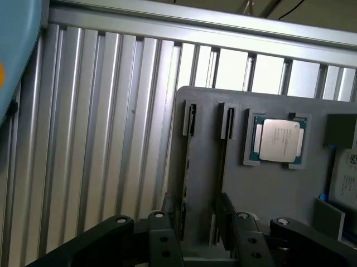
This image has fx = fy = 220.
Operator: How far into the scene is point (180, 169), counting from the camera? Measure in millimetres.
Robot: 235
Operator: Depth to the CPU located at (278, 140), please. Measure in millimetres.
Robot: 218
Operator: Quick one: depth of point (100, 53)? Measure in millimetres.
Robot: 234
